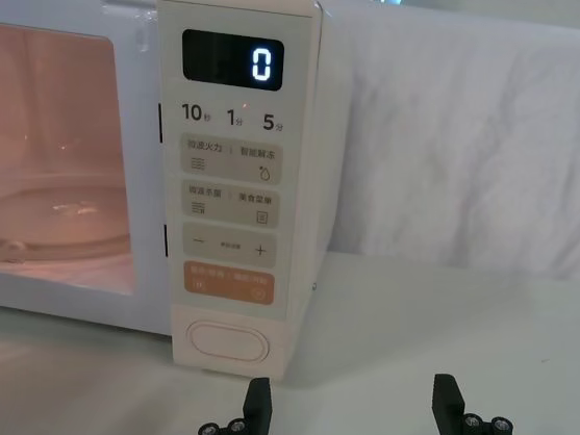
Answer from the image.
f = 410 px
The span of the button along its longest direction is 57 millimeters.
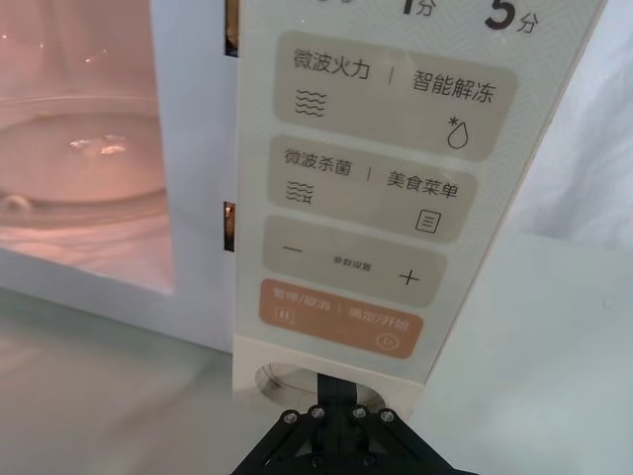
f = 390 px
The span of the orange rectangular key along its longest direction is 59 millimeters.
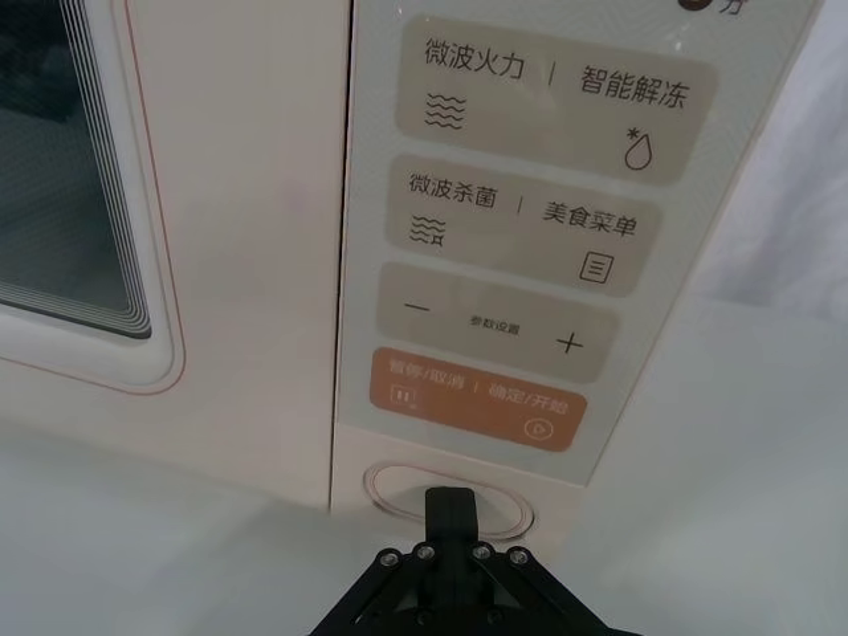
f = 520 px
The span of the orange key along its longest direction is 58 millimeters.
